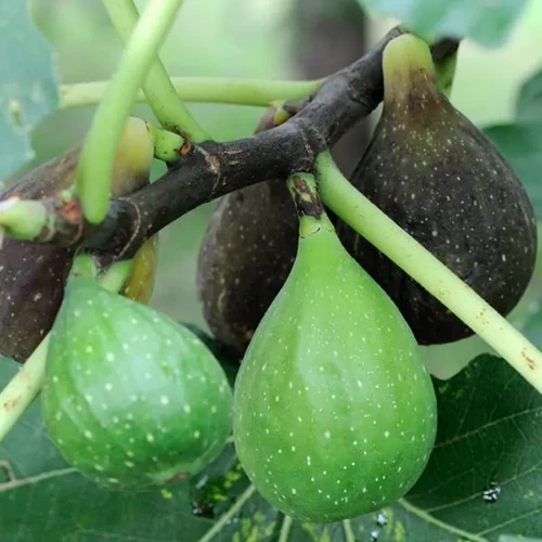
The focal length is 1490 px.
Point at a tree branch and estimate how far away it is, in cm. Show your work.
Pixel: (236, 160)
Endpoints: (48, 242), (457, 43)
Apparent span = √((457 − 48)² + (242 − 43)²) = 455 px
Physical span ≈ 9.2 cm
Distance = focal length × physical span ÷ apparent span = 1490 × 9.2 ÷ 455 = 30.1 cm
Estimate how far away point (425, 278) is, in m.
0.297
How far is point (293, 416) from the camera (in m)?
0.291
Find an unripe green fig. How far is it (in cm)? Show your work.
Pixel: (331, 388)
Endpoints: (308, 177), (340, 518)
Apparent span = √((340 − 308)² + (518 − 177)²) = 342 px
Physical span ≈ 6.8 cm
Distance = focal length × physical span ÷ apparent span = 1490 × 6.8 ÷ 342 = 29.6 cm
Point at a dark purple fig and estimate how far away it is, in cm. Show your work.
Pixel: (441, 197)
Endpoints: (396, 39), (472, 332)
Apparent span = √((472 − 396)² + (332 − 39)²) = 303 px
Physical span ≈ 7.0 cm
Distance = focal length × physical span ÷ apparent span = 1490 × 7.0 ÷ 303 = 34.4 cm
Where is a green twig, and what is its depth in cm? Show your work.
Pixel: (205, 90)
Endpoints: (62, 94), (320, 86)
Apparent span = √((320 − 62)² + (94 − 86)²) = 258 px
Physical span ≈ 6.3 cm
Distance = focal length × physical span ÷ apparent span = 1490 × 6.3 ÷ 258 = 36.4 cm
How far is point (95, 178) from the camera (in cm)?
26.4
